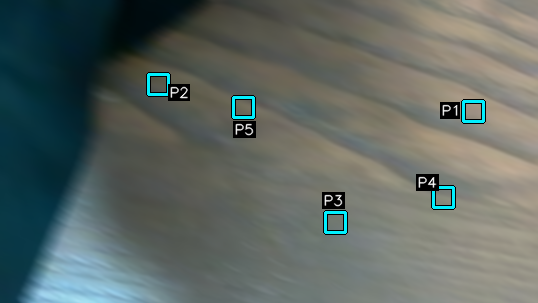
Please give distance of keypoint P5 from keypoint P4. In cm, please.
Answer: 7.2 cm.
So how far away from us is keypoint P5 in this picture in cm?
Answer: 19.5 cm.
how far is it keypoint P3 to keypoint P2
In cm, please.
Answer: 6.9 cm.
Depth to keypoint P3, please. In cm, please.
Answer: 20.0 cm.
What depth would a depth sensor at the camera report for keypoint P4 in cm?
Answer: 20.6 cm.
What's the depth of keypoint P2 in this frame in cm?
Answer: 19.1 cm.
